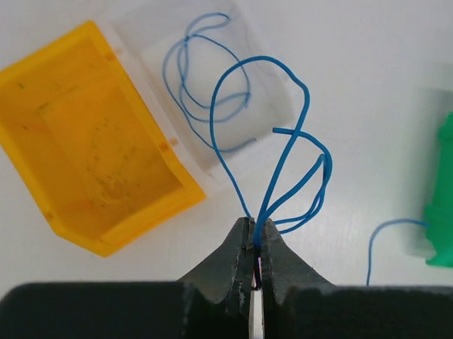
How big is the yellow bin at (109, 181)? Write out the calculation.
True size ~ 17.7 cm
Opposite edges: (31, 56), (142, 233)
Size in pixels = sqrt((142 - 31)**2 + (233 - 56)**2) = 209 px
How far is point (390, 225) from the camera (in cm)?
36.5
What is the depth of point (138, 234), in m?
0.319
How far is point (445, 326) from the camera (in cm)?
3.1
